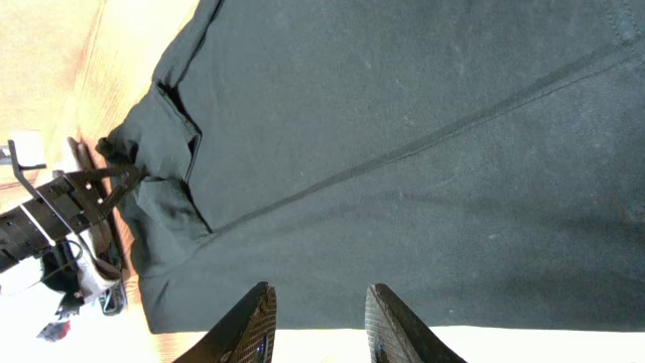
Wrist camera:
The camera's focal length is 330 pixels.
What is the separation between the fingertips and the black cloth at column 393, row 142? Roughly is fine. Around 6in.
